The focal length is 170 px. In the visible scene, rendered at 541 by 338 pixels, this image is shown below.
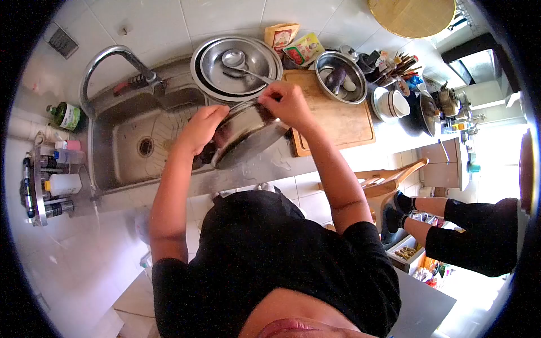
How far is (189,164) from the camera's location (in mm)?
301

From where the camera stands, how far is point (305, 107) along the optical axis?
0.29 m

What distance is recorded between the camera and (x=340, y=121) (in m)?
0.61

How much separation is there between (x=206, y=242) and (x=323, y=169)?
36.6cm

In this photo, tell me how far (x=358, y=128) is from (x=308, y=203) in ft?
3.24

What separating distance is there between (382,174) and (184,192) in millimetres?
1410

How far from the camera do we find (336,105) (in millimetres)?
603

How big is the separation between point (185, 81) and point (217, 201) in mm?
470

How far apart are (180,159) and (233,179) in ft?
1.01

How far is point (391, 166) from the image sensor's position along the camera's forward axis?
5.669 ft

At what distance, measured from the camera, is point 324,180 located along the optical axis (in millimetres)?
354

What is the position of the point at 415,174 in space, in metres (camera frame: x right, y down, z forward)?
(2.030, 0.003, 1.708)

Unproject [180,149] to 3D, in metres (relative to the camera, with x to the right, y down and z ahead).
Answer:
(-0.153, -0.043, 0.274)

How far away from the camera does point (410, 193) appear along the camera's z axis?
1797 millimetres

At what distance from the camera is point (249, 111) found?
1.071 feet

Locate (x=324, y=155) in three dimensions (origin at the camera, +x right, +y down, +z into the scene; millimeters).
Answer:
(110, -37, 323)

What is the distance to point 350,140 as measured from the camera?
612 millimetres

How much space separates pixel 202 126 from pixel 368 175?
1.46 metres
